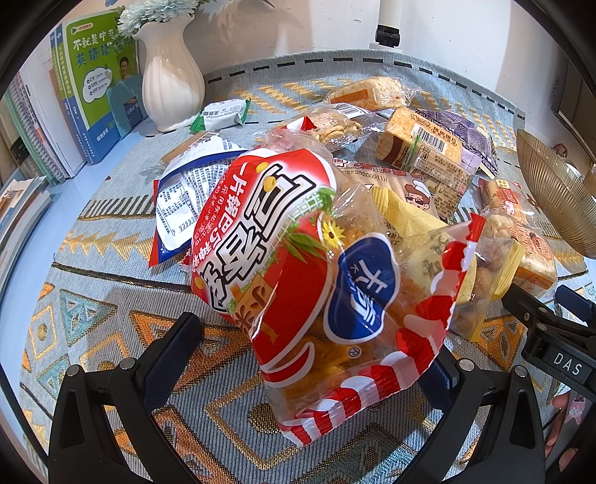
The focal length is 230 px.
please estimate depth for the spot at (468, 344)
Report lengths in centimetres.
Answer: 10.0 centimetres
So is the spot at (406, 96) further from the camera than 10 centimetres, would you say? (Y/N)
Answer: Y
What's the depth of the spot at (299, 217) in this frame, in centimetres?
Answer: 6.0 centimetres
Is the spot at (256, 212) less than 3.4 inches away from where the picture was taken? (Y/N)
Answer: Y
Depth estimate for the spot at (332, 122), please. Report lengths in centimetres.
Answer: 15.5 centimetres
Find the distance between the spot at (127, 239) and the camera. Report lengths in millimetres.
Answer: 146 millimetres
